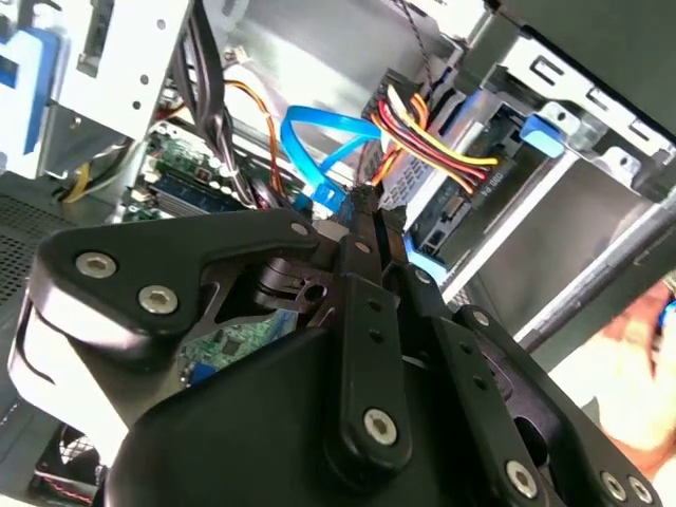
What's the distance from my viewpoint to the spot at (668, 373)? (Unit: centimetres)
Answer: The camera is 36.8 cm from the spot at (668, 373).
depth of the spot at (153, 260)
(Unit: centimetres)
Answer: That's 7.7 cm.
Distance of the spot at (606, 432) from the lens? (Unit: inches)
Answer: 19.0 in, roughly.
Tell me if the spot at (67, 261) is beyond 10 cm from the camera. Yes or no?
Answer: no
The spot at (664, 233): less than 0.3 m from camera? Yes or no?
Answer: yes
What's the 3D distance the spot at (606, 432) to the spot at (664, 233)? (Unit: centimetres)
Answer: They're about 42.2 cm apart.
